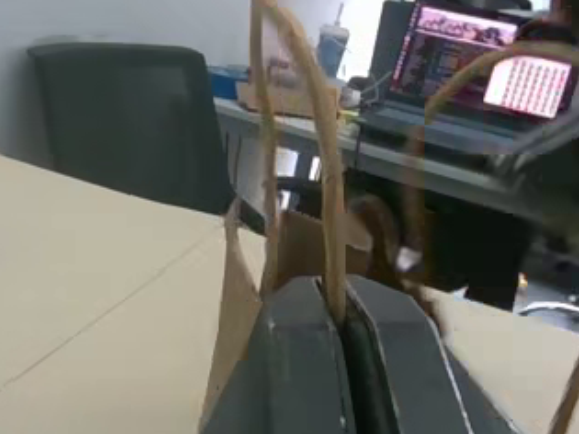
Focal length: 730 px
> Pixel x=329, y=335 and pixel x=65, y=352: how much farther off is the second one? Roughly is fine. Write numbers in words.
Fifteen inches.
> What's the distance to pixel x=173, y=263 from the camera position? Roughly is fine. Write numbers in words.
Twenty-four inches.
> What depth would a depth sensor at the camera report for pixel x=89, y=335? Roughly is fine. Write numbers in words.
Nineteen inches.
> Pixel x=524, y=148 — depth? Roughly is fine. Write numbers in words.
Eight inches.
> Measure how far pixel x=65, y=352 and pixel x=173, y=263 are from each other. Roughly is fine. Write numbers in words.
Seven inches.
